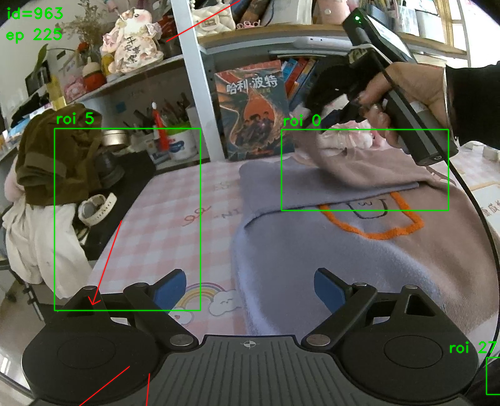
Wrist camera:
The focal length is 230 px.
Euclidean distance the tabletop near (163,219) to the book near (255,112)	321 millimeters
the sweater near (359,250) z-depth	244 millimeters
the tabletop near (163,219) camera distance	405 millimeters
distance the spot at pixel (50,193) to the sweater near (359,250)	584 millimeters
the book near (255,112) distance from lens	516 millimeters
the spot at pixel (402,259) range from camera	214 millimeters
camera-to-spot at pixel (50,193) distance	371 millimeters
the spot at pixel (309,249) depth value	264 millimeters
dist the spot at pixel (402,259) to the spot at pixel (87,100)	899 millimeters
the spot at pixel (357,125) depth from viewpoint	484 millimeters
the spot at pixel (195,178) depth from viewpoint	532 millimeters
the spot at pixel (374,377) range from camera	40 millimeters
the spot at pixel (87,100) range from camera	564 millimeters
